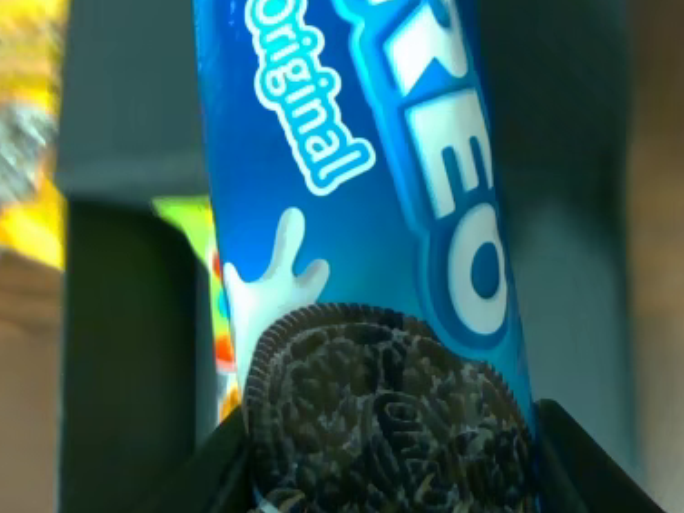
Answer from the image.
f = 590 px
How much farther into the scene does the spot at pixel (58,116) lie than the spot at pixel (508,454)?
[A] 56 centimetres
[B] 15 centimetres
[C] 107 centimetres
[D] 29 centimetres
B
How much farther into the scene does the spot at pixel (42,171) lie than the spot at pixel (666,238)?
[A] 4 centimetres
[B] 8 centimetres
[C] 2 centimetres
[D] 1 centimetre
B
How much farther into the scene does the spot at pixel (605,410) lie than the spot at pixel (452,0)?
[A] 48 centimetres
[B] 13 centimetres
[C] 25 centimetres
[D] 7 centimetres
B
Estimate the true distance between the spot at pixel (452,0) and the spot at pixel (58,116).
[A] 9 centimetres
[B] 19 centimetres
B
Give me the depth of the spot at pixel (474,182).
[A] 8 centimetres
[B] 14 centimetres
A
